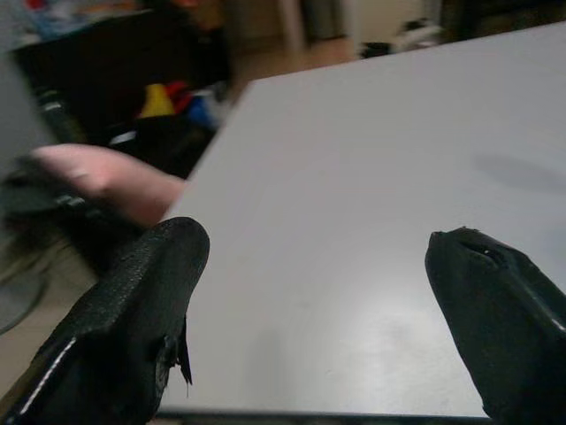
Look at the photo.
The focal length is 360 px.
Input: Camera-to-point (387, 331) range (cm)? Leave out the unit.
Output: 21.3
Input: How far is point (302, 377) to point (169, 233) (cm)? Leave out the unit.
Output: 15.1
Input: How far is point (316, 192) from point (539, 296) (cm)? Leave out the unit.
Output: 29.5
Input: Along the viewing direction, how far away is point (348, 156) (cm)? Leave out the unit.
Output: 40.4
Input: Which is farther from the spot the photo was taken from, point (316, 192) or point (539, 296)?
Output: point (316, 192)
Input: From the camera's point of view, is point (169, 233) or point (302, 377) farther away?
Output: point (302, 377)
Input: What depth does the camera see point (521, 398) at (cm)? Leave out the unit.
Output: 6.6
